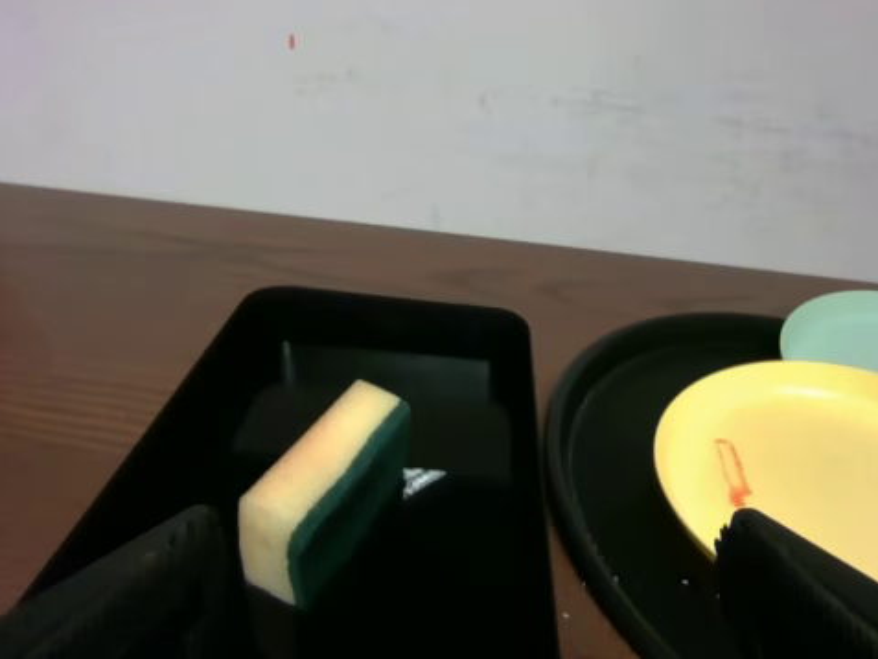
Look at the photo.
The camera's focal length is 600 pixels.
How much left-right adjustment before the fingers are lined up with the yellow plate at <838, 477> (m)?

0.204 meters right or so.

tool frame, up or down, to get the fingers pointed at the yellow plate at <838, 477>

Shift down.

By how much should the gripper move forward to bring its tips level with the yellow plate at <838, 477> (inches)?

I'd say 7.5 inches.

